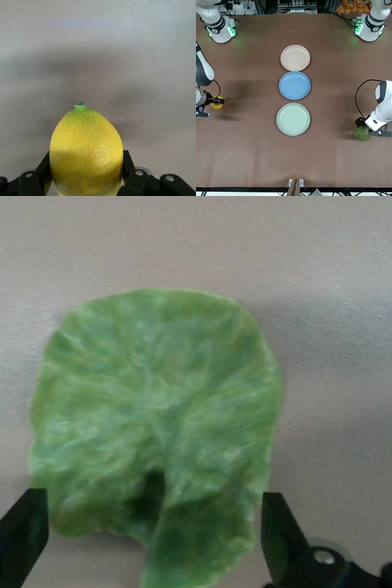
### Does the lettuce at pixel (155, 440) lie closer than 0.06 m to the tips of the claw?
yes

